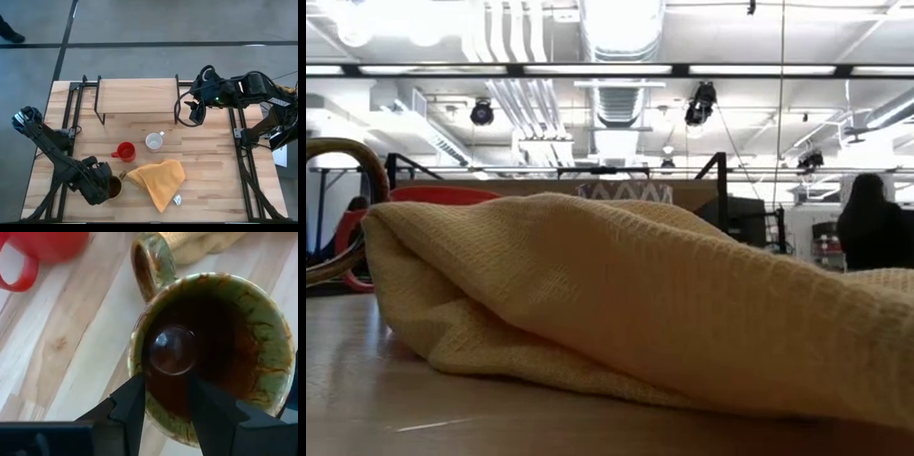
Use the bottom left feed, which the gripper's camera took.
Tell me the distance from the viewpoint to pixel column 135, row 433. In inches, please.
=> The camera is 3.0 in from pixel column 135, row 433.
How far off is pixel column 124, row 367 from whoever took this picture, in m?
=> It's 0.239 m away.
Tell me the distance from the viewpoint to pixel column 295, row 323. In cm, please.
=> 27.0 cm, roughly.
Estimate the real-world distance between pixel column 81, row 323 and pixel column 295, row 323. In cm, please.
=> Roughly 27.8 cm.
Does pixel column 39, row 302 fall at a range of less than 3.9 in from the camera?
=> no
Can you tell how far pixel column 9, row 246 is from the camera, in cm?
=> Estimated at 21.6 cm.
